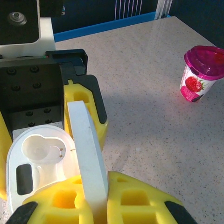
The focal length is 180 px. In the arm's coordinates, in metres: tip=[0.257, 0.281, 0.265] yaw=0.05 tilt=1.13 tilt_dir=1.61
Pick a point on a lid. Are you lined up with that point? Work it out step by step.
Lid: at (88, 145)
Spot straight below the gripper: (99, 181)
Gap right in the image ≈ -0.005 m
Gap up in the image ≈ 0.004 m
Image right, in the arm's axes = (cos(yaw), sin(yaw)) = (cos(0.05), sin(0.05)) = (0.999, 0.050)
Image up, in the arm's axes = (-sin(yaw), cos(yaw)) = (-0.050, 0.999)
Move = gap right * image right + gap up * image up = -0.005 * (0.999, 0.050) + 0.004 * (-0.050, 0.999) = (-0.005, 0.004) m
New position = tip + move = (0.257, 0.281) + (-0.005, 0.004) = (0.252, 0.285) m
Distance to move = sqrt((-0.005)^2 + 0.004^2) = 0.006 m
Lined up (within 0.02 m)? 0.006 < 0.02, so yes
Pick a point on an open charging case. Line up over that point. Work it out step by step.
Open charging case: at (36, 163)
Spot straight below the gripper: (99, 181)
Gap right in the image ≈ -0.034 m
Gap up in the image ≈ 0.010 m
Image right, in the arm's axes = (cos(yaw), sin(yaw)) = (cos(0.05), sin(0.05)) = (0.999, 0.050)
Image up, in the arm's axes = (-sin(yaw), cos(yaw)) = (-0.050, 0.999)
Move = gap right * image right + gap up * image up = -0.034 * (0.999, 0.050) + 0.010 * (-0.050, 0.999) = (-0.034, 0.008) m
New position = tip + move = (0.257, 0.281) + (-0.034, 0.008) = (0.223, 0.289) m
Distance to move = sqrt((-0.034)^2 + 0.008^2) = 0.035 m
Already lined up (within 0.02 m)? 0.035 >= 0.02, so no
